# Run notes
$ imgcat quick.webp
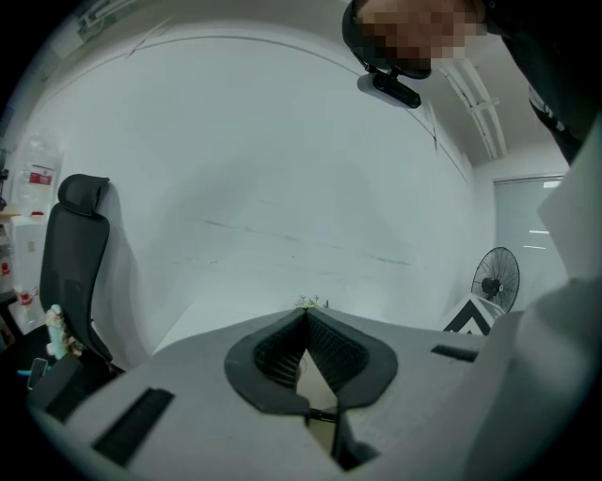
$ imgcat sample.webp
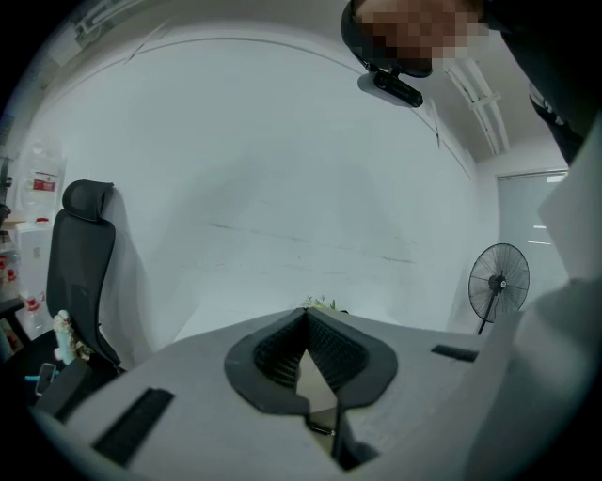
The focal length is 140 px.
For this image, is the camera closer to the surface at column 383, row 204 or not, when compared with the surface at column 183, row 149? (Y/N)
N
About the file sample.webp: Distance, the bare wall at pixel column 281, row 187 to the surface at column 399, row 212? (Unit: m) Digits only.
0.614
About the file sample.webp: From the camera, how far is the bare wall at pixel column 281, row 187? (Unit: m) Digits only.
0.503
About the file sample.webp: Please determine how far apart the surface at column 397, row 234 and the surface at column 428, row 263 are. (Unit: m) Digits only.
0.417
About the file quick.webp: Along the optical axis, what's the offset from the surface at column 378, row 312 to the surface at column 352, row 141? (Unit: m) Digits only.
-0.103
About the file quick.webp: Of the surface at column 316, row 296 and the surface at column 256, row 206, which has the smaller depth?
surface at column 256, row 206
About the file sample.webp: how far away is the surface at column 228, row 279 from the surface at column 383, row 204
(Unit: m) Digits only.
0.754
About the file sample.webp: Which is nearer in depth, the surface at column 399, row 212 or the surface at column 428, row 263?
surface at column 399, row 212
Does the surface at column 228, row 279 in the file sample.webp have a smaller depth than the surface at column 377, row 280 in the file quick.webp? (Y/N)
Y
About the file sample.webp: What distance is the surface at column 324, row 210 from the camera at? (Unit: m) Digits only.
0.551
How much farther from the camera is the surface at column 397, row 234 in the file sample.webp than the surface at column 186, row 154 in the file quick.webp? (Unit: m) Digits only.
0.274
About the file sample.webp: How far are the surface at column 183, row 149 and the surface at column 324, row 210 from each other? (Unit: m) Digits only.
0.610
